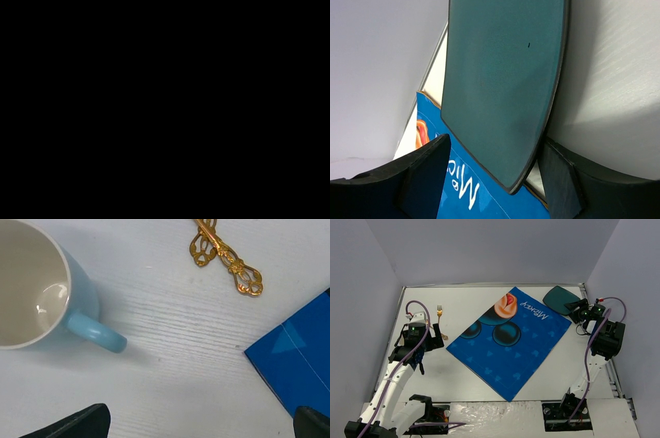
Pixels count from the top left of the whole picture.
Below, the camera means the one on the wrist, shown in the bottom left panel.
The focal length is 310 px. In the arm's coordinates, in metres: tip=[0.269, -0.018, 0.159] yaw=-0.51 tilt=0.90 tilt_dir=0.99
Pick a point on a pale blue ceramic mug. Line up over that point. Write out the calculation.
Pale blue ceramic mug: pixel (16, 278)
Where the gripper would land: (193, 396)
Offset right in the image ≈ -0.139 m
Offset up in the image ≈ 0.093 m
Image right, in the arm's axes = (cos(yaw), sin(yaw)) = (cos(-0.51), sin(-0.51)) = (0.873, -0.488)
Image up, in the arm's axes = (-sin(yaw), cos(yaw)) = (0.488, 0.873)
Move = offset right · image right + offset up · image up = -0.139 · (0.873, -0.488) + 0.093 · (0.488, 0.873) = (-0.076, 0.149) m
Target = tip + move = (0.269, -0.018) + (-0.076, 0.149) = (0.193, 0.131) m
Length of the move = √((-0.076)² + 0.149²) = 0.167 m
Lined up before the move (within 0.02 m)? 0.167 ≥ 0.02, so no
